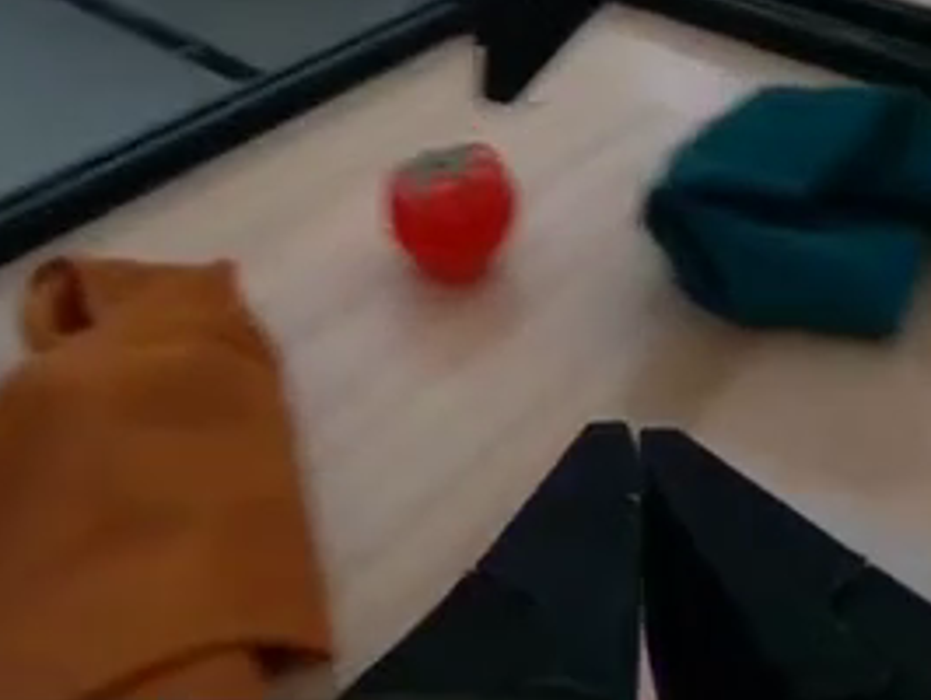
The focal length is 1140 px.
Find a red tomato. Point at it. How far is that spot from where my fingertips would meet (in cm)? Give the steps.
Where the fingertips would meet: at (640, 493), depth ≈ 11.0 cm
Red tomato: at (446, 183), depth ≈ 44.3 cm
Ahead = object depth - fingertip depth = 44.3 - 11.0 = 33.3 cm
Right of the fingertips ≈ -4.5 cm
Down from the fingertips ≈ -6.2 cm
Straight-line distance = sqrt(ahead^2 + right^2 + down^2) = sqrt(33.3^2 + (-4.5)^2 + (-6.2)^2) = 34.2 cm
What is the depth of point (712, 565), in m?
0.077
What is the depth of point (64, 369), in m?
0.346
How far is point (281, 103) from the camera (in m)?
0.572
